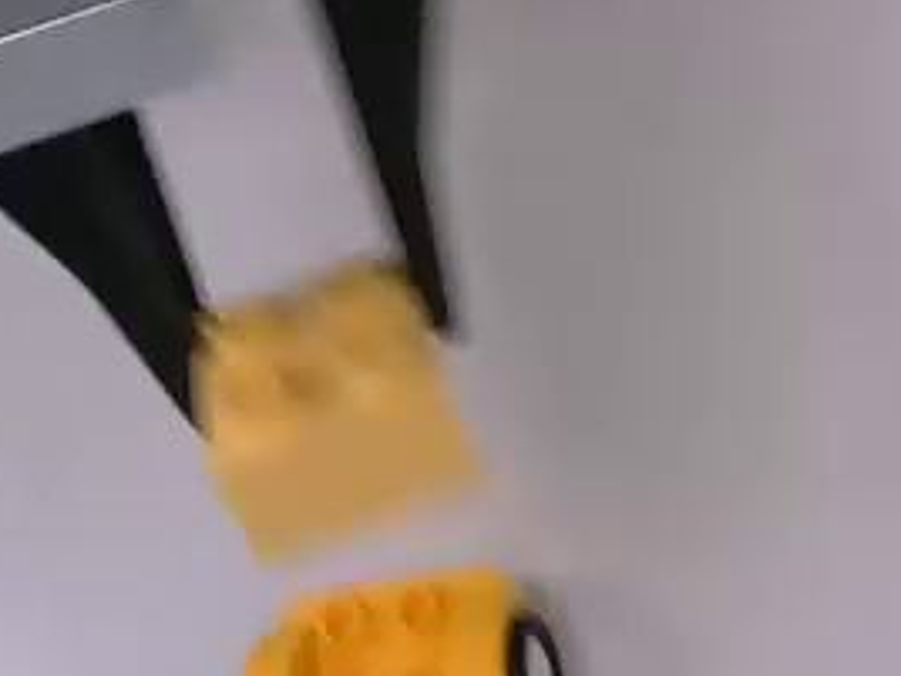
<question>what's the camera-frame offset from the dark wheel at (x=536, y=657) to the yellow block at (x=334, y=422) (left/right, up/down, forward/back)? Measure in mm.</question>
<answer>left: 24, up: 69, back: 101</answer>
<question>For grasp planning: is the width of the yellow block at (x=334, y=422) less than 50mm? (Y/N)</question>
<answer>Y</answer>
